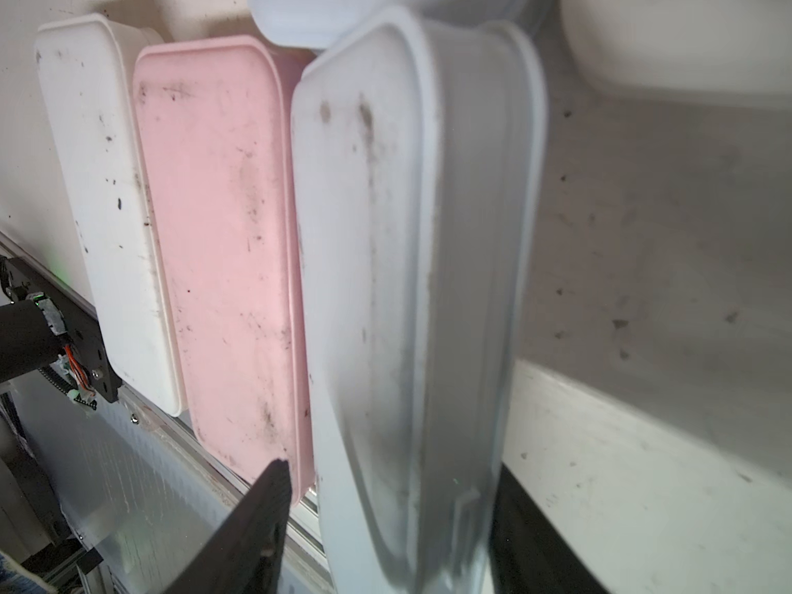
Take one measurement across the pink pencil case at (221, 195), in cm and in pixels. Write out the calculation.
Real span ≈ 19.4 cm
Opposite edges: (218, 38), (227, 465)
Apparent span = √((227 − 218)² + (465 − 38)²) = 427 px
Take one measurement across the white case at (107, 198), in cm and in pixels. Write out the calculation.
Real span ≈ 19.7 cm
Opposite edges: (96, 14), (119, 374)
Apparent span = √((119 − 96)² + (374 − 14)²) = 361 px
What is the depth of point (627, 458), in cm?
11.5
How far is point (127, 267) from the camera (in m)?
0.191
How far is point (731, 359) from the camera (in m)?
0.095
